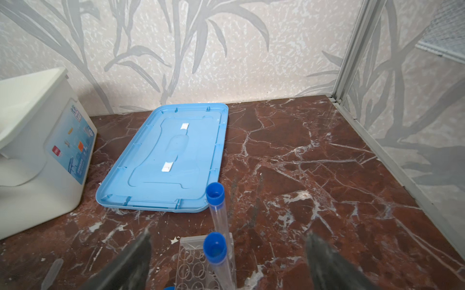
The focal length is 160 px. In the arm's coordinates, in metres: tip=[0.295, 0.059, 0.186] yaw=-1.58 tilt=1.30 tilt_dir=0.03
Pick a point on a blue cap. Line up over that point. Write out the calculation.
Blue cap: at (215, 249)
Where the gripper would land: (228, 251)
Gap right in the picture: about -0.009 m
Gap up in the picture: about 0.002 m
Picture right, in the arm's axes = (cos(yaw), sin(yaw)) = (cos(-1.58), sin(-1.58)) = (-0.009, -1.000)
Picture up, in the arm's axes = (-sin(yaw), cos(yaw)) = (1.000, -0.009)
Move = gap right * picture right + gap up * picture up = -0.009 * (-0.009, -1.000) + 0.002 * (1.000, -0.009) = (0.002, 0.009) m
Goal = tip + move = (0.295, 0.059) + (0.002, 0.009) = (0.297, 0.068) m
Length of the move = sqrt(0.002^2 + 0.009^2) = 0.009 m
Lined up before the move (within 0.02 m)? 0.009 < 0.02, so yes
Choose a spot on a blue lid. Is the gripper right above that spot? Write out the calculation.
Blue lid: at (162, 172)
Where the gripper would land: (228, 251)
Gap right in the picture: about -0.163 m
Gap up in the picture: about 0.197 m
Picture right, in the arm's axes = (cos(yaw), sin(yaw)) = (cos(-1.58), sin(-1.58)) = (-0.009, -1.000)
Picture up, in the arm's axes = (-sin(yaw), cos(yaw)) = (1.000, -0.009)
Move = gap right * picture right + gap up * picture up = -0.163 * (-0.009, -1.000) + 0.197 * (1.000, -0.009) = (0.198, 0.161) m
Goal = tip + move = (0.295, 0.059) + (0.198, 0.161) = (0.493, 0.220) m
Length of the move = sqrt(0.198^2 + 0.161^2) = 0.255 m
Lined up (within 0.02 m)? 0.255 >= 0.02, so no
